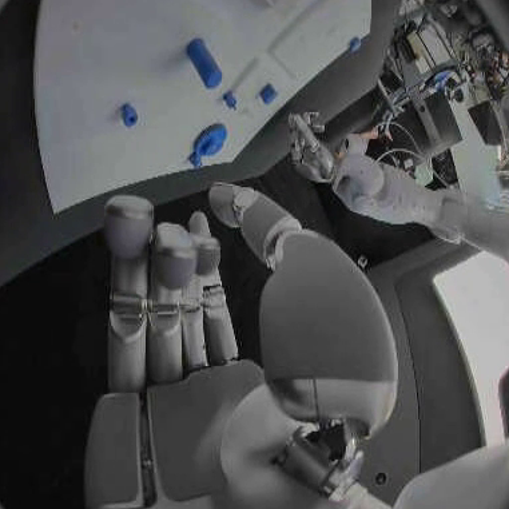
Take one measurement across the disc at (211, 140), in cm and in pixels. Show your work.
Physical size: about 7.4 cm
Endpoints: (190, 162), (225, 127)
Size in pixels = sqrt((225 - 190)^2 + (162 - 127)^2) = 49 px
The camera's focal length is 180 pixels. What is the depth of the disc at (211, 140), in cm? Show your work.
Depth = focal length * physical size / size in pixels = 180 * 7.4 / 49 = 27.2 cm
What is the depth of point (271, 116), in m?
0.328
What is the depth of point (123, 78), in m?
0.097
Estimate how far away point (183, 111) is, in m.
0.182
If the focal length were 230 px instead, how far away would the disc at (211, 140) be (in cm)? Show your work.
Depth = focal length * physical size / size in pixels = 230 * 7.4 / 49 = 34.7 cm
